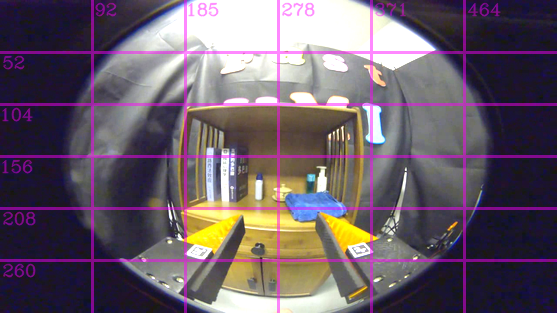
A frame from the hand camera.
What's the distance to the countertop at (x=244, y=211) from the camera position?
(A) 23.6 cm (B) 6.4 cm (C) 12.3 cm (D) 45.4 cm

(D)

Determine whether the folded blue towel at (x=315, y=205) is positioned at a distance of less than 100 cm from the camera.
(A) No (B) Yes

(B)

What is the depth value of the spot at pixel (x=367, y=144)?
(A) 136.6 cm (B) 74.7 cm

(B)

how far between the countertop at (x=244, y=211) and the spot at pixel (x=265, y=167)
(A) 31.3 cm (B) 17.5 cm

(A)

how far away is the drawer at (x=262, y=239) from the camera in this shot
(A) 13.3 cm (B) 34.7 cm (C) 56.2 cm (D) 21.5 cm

(B)

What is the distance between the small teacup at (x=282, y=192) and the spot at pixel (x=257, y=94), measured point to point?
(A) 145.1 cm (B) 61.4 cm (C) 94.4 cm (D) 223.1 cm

(B)

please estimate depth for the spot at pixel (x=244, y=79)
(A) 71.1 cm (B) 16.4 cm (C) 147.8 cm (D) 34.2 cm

(A)

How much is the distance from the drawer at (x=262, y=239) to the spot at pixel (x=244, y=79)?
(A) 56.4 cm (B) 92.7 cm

(B)

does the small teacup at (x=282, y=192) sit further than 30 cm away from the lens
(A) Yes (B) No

(A)

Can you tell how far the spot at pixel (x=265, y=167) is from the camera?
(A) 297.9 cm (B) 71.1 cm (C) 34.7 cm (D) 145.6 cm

(B)

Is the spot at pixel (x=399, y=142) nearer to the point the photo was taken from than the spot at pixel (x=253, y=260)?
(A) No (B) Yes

(A)

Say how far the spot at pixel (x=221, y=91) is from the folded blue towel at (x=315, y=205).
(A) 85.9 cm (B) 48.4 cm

(A)

